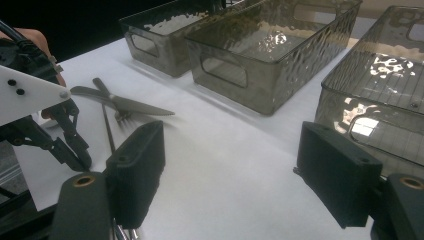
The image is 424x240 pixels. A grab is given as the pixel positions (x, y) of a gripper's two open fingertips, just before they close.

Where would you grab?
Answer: [[141, 119], [158, 104]]

